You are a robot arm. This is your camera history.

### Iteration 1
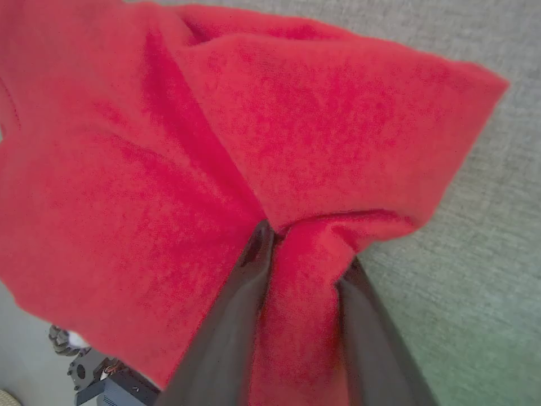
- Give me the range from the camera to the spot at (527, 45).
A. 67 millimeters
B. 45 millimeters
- A.
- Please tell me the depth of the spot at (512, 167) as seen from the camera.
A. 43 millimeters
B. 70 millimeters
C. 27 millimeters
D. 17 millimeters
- B.
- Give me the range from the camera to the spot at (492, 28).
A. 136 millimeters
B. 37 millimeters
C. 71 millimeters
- C.

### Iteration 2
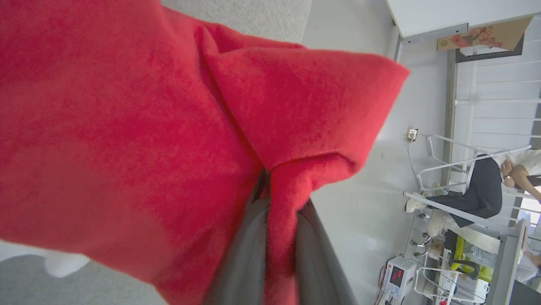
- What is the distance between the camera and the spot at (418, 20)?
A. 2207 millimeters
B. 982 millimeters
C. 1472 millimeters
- B.
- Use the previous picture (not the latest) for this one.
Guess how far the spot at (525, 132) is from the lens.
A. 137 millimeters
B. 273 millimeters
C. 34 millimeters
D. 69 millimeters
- D.
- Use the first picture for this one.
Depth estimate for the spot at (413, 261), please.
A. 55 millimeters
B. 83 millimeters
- B.
